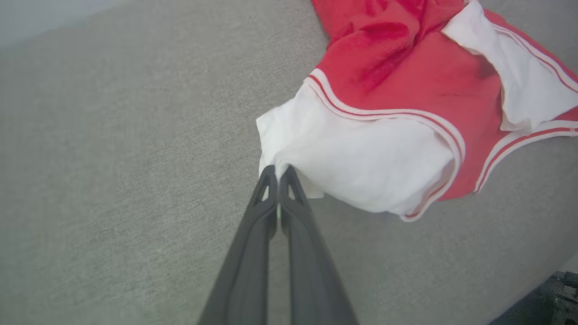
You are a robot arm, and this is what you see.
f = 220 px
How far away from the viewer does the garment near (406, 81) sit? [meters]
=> 0.175 m
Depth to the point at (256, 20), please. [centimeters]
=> 24.9 cm
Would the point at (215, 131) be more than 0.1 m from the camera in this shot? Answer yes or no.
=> yes
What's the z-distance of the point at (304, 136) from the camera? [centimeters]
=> 13.2 cm
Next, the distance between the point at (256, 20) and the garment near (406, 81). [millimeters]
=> 177 mm
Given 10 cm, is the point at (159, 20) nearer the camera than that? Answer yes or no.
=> no
